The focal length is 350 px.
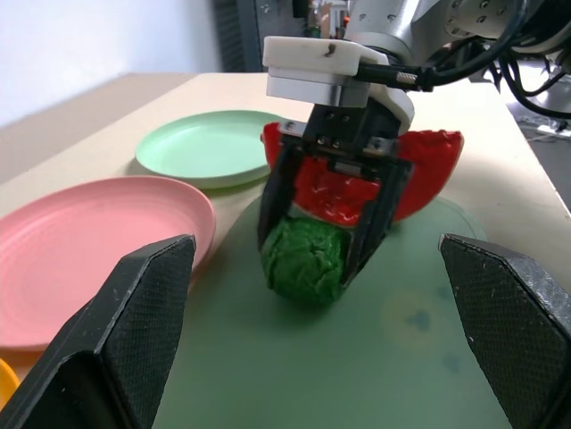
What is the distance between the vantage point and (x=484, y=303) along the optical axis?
0.081 m

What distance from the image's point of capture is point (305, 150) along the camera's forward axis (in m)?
0.238

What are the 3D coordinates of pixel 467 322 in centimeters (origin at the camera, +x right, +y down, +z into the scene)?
(4.6, 2.7, 8.8)

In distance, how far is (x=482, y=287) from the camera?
0.266 feet

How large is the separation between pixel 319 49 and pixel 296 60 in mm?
13

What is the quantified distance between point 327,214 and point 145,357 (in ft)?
0.819

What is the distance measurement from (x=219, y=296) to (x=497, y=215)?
255 millimetres

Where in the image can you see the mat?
[376,357]

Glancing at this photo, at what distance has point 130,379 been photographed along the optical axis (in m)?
0.064

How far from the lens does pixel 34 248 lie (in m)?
0.306

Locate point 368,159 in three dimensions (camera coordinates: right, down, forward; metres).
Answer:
(0.052, -0.036, 0.223)

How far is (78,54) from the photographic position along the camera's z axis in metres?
0.734

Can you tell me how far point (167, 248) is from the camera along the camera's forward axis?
0.277 ft

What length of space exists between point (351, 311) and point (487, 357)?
0.156 metres

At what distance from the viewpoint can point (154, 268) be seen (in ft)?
0.248

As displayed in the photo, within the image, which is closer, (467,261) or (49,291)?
(467,261)

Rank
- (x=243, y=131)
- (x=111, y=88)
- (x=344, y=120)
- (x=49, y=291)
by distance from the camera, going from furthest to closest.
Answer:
(x=111, y=88)
(x=243, y=131)
(x=49, y=291)
(x=344, y=120)

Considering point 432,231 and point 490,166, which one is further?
point 490,166
